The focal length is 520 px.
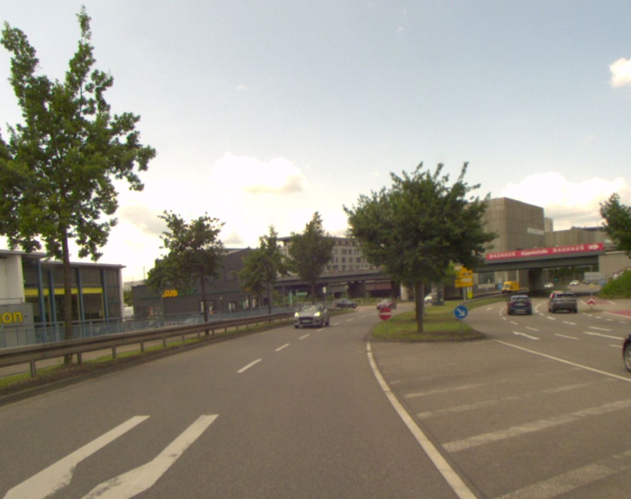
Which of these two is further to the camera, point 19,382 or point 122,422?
point 19,382

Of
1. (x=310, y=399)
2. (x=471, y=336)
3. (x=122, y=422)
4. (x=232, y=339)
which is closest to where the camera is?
(x=122, y=422)

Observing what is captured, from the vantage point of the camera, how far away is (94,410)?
8.41 metres

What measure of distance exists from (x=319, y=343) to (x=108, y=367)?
9.90 m

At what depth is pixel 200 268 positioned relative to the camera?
25.0m

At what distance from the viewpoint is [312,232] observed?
48.5 m

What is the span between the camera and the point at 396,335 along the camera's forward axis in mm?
22487

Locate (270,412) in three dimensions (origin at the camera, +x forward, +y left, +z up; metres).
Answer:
(8.01, 0.72, -2.60)

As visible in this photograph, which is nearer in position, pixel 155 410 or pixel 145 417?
pixel 145 417

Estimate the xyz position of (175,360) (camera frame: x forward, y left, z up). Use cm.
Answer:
(1618, 449, -357)

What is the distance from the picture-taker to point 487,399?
28.1 ft

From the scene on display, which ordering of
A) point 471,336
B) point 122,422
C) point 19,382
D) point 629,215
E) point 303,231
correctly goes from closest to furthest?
point 122,422 → point 19,382 → point 471,336 → point 629,215 → point 303,231

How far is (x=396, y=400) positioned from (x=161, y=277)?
55.5ft

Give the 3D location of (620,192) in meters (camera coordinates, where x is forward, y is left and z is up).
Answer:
(33.88, -19.19, 3.40)

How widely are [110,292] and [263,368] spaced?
1348 inches

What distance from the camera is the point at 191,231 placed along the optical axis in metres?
25.1

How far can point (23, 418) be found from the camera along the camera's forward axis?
789 cm

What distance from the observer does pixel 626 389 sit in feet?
30.0

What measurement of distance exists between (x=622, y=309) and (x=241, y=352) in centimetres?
3834

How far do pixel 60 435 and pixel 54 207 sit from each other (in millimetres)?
6344

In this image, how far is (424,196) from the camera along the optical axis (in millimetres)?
22343

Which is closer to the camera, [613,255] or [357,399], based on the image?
[357,399]

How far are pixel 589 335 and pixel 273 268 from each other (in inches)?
870
